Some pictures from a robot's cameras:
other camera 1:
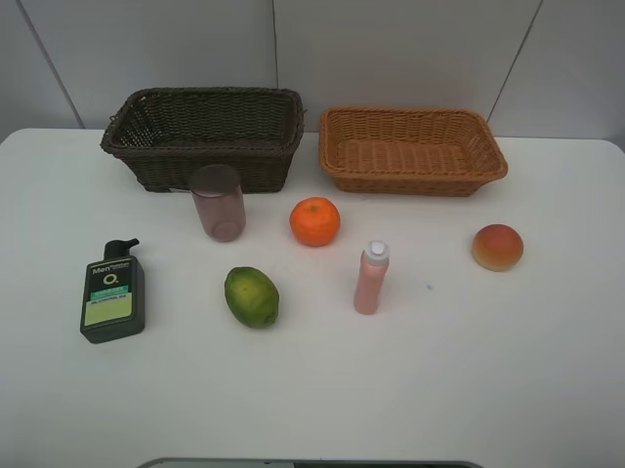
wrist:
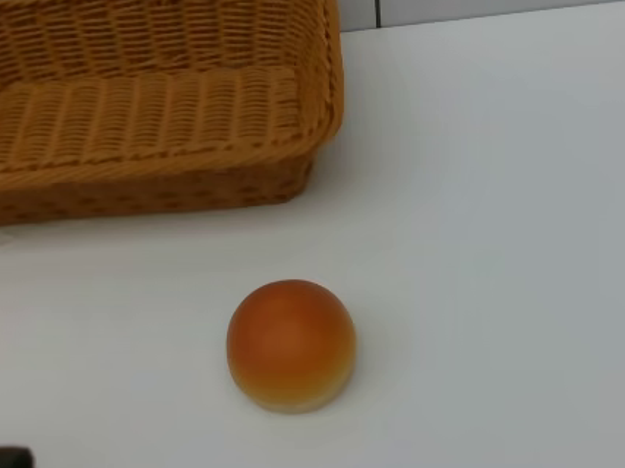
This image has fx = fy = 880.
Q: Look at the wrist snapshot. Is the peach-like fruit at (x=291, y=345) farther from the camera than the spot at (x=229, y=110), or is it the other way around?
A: The spot at (x=229, y=110).
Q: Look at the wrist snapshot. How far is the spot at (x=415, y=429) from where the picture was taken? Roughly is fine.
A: 17 inches.
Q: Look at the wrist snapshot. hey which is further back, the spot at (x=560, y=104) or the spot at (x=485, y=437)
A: The spot at (x=560, y=104).
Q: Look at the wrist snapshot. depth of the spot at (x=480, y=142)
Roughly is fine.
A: 22 inches.
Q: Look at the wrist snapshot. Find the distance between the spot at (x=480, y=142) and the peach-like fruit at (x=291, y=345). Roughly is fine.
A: 9 inches.
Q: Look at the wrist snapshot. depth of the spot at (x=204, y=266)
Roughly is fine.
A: 20 inches.
